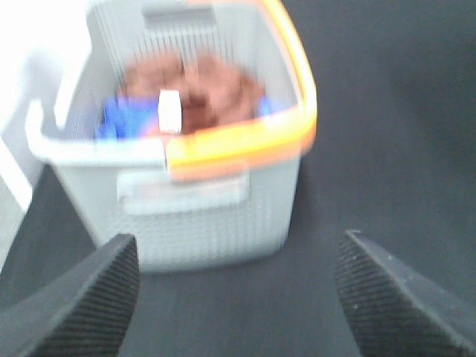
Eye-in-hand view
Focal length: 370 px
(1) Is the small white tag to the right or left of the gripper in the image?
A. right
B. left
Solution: B
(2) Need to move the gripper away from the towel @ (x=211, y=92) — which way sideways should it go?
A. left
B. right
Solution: B
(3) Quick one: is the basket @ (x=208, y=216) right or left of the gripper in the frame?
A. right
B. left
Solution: B
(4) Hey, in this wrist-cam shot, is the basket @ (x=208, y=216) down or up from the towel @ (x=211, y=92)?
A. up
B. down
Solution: B
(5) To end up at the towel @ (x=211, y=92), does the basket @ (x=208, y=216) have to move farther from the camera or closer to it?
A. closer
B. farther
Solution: B
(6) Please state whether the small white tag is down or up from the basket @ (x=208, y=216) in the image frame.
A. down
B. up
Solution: B
